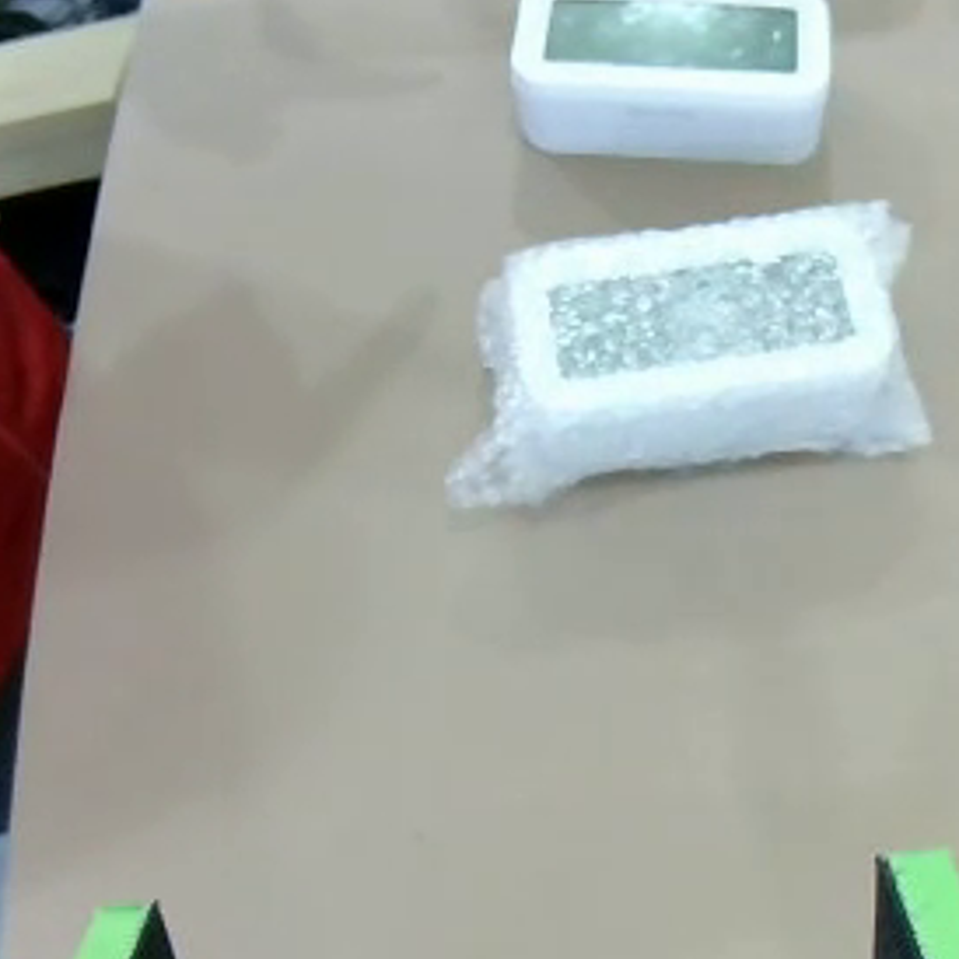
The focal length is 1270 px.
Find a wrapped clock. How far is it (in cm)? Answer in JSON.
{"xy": [701, 351], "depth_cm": 44.7}
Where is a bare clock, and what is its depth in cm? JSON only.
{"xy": [673, 68], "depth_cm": 50.9}
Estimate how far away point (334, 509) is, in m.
0.499
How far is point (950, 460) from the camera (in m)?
0.479
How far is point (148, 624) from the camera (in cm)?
48.9
